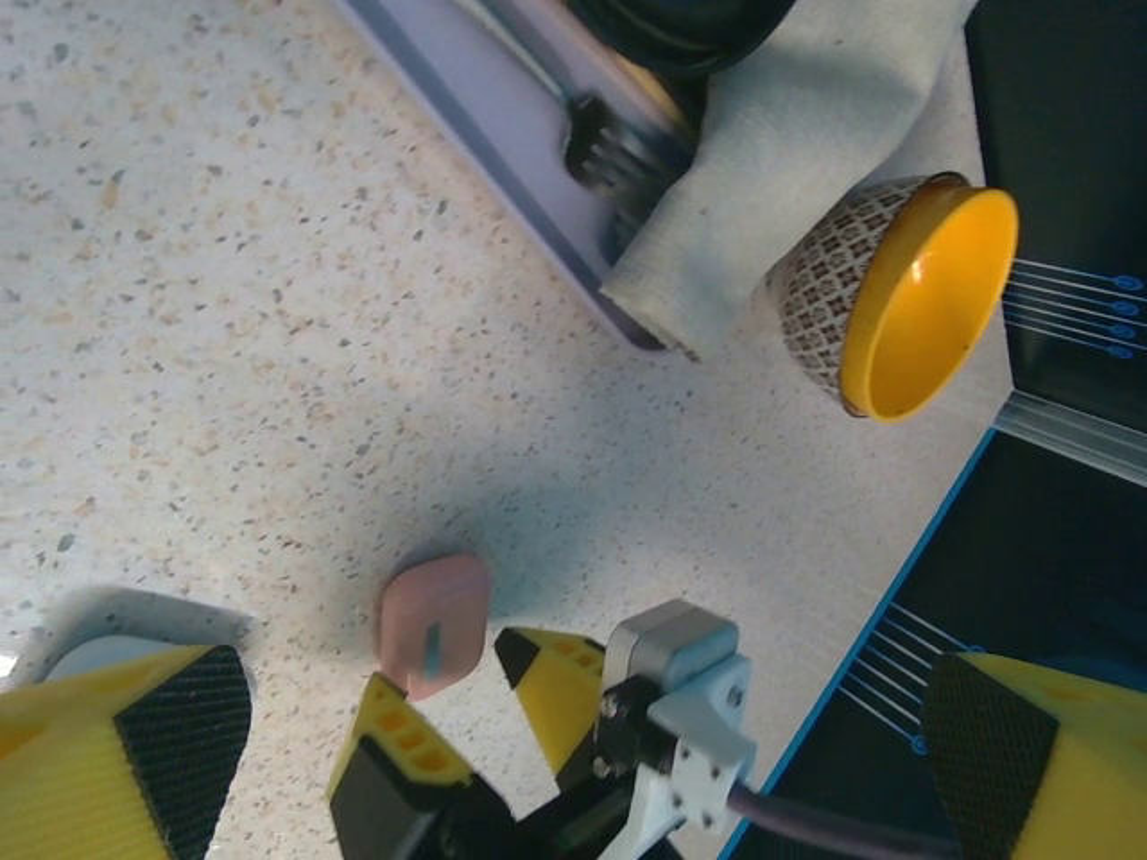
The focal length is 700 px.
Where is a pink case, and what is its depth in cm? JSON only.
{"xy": [436, 604], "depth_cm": 26.2}
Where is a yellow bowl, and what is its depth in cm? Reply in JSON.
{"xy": [938, 273], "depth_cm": 34.6}
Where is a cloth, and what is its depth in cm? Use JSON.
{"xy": [818, 106], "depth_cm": 25.4}
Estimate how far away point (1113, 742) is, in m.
0.064
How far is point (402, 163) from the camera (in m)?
0.204
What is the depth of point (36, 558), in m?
0.183
